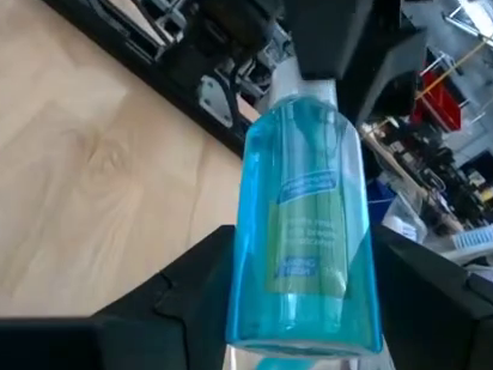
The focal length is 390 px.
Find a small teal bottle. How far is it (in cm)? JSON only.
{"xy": [303, 310], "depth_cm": 8.0}
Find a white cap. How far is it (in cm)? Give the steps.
Pixel: (287, 83)
Endpoints: (272, 82), (334, 82)
Size in pixels = 334 - 272 = 62 px
Physical size ≈ 1.9 cm
Depth = focal length * physical size / size in pixels = 390 * 1.9 / 62 = 12.0 cm
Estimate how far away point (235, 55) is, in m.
0.42
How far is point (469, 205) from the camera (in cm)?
309.4
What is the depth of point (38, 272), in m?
0.20
